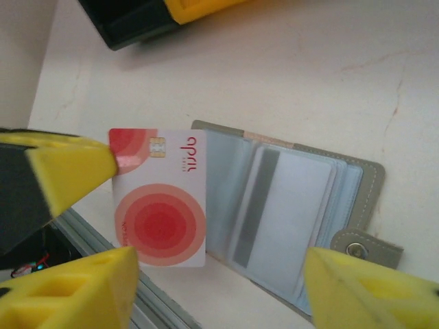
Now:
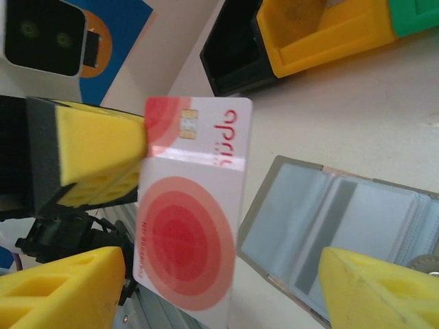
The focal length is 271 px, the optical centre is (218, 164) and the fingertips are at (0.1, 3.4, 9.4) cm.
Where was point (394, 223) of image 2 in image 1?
[317, 193]
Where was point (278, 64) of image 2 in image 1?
[177, 7]
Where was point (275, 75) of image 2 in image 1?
[176, 21]
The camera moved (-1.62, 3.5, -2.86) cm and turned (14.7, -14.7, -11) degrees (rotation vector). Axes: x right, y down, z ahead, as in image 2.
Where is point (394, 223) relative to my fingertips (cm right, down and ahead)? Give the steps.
In image 1: (317, 193)
Lens distortion: small
With the camera's turn undone = (317, 193) rotated by (-14.7, 14.7, 11) degrees = (401, 308)
Shift in y = 308 - 223 = 85 px
Pixels from centre = 308 - 164 = 144 px
Depth = (focal length * move down - pixels from centre * move ahead) / shift = (271 * 3.5 - 144 * (-2.86)) / 85 = (948.5 - (-411.84)) / 85 = 1360.34 / 85 = 16.0 cm
Right of the camera ~ 10.6 cm
Down from the camera ~ 3.6 cm
From the fingertips = (right, down, depth) - fingertips = (10.6, 3.6, 16.0) - (0.1, 3.4, 9.4) = (10.5, 0.2, 6.6) cm
If I closed now, would that point be between the fingertips? no
